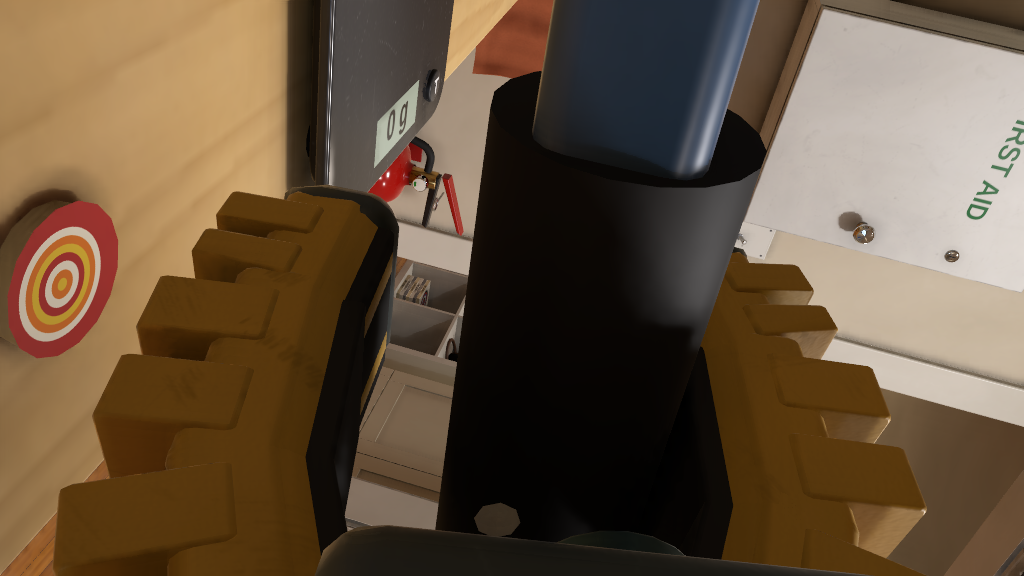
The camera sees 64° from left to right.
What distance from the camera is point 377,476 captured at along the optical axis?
10.074ft

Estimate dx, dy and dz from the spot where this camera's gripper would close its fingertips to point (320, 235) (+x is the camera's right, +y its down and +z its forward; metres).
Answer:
(-0.026, -0.014, -0.016)

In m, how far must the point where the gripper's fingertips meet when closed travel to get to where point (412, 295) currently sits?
4.175

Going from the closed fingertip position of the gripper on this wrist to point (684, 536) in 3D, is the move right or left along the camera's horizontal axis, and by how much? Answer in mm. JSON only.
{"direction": "right", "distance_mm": 21}

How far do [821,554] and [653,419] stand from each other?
2.3 centimetres

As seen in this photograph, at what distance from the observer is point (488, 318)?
0.094 meters

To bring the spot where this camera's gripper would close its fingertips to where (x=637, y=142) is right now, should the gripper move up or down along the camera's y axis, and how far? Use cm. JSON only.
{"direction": "up", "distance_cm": 2.1}

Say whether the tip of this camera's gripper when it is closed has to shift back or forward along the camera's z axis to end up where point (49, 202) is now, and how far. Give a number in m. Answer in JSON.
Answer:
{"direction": "forward", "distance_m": 0.072}

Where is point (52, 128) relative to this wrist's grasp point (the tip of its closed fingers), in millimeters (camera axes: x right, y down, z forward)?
(-109, -45, 67)

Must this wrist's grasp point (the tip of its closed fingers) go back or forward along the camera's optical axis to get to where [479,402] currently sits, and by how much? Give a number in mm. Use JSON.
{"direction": "back", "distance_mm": 29}

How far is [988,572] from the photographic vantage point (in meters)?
1.887

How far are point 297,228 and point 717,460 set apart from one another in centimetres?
6.3

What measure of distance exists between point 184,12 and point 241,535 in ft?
0.656

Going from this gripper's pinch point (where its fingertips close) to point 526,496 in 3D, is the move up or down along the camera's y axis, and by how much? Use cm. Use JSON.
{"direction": "down", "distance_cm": 1.9}

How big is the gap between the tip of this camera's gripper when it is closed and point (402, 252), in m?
1.627

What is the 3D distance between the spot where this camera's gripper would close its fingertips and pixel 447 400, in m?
3.374

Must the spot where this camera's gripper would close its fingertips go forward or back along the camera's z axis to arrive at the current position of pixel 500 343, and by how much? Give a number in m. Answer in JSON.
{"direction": "back", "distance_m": 0.036}

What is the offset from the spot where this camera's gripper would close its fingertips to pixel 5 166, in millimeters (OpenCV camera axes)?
(-113, -34, 55)

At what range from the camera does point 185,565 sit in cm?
7.7

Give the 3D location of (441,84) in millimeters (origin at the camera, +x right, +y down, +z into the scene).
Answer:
(-41, -117, 477)
